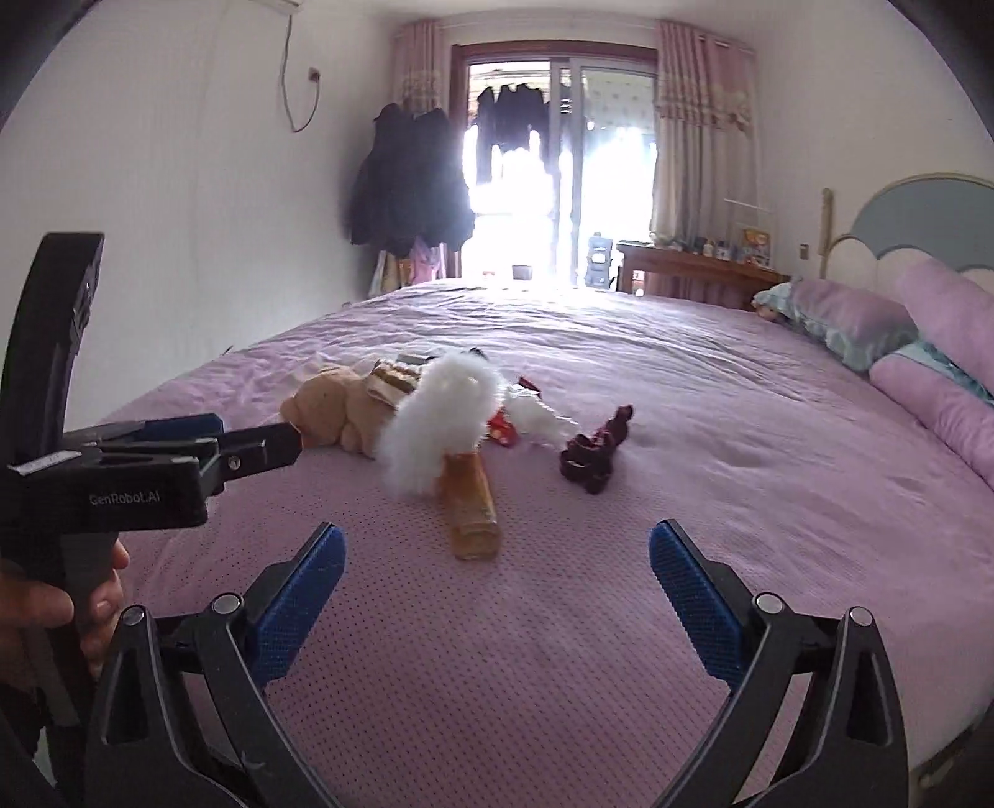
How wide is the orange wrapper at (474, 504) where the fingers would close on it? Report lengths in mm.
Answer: I'd say 32 millimetres.
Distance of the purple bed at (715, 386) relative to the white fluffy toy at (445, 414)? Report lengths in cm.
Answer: approx 45.7 centimetres
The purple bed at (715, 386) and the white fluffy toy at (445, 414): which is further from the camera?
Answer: The purple bed is farther.
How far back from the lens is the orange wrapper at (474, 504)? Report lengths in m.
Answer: Maybe 0.232 metres.
